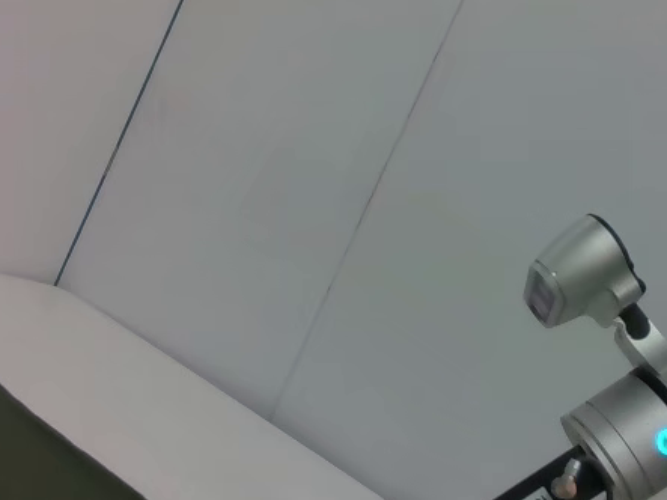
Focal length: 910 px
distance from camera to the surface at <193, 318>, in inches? about 44.1 in
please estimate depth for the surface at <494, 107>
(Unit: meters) about 0.982 m
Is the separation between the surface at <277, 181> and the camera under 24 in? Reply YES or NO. NO
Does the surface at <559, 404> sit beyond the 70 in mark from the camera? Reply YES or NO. NO
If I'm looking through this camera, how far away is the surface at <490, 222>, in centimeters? about 95.6 cm
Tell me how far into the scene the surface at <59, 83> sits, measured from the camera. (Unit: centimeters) about 111.2 cm
